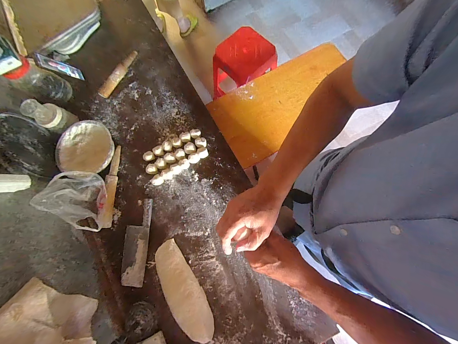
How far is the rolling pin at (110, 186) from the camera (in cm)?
73.8
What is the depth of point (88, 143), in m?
0.742
